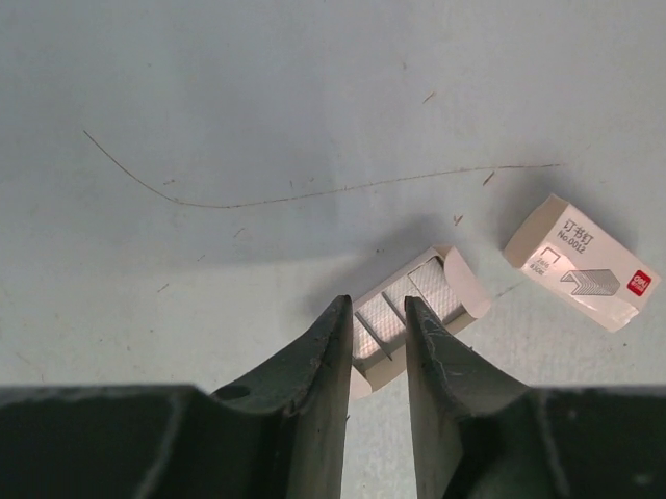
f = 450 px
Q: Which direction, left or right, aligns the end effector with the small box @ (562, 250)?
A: right
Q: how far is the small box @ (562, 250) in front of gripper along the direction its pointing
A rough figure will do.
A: approx. 21 millimeters
